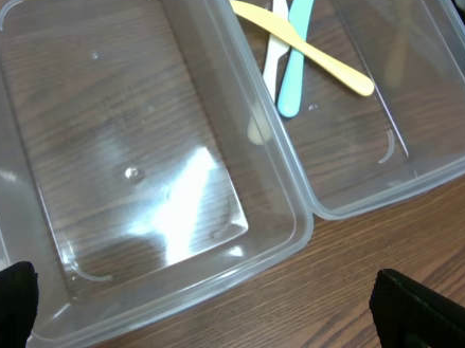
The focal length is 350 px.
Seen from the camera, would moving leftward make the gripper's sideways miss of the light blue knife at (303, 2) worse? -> yes
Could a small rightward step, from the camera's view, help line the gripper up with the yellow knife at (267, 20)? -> yes
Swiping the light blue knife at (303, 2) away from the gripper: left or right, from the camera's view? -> right
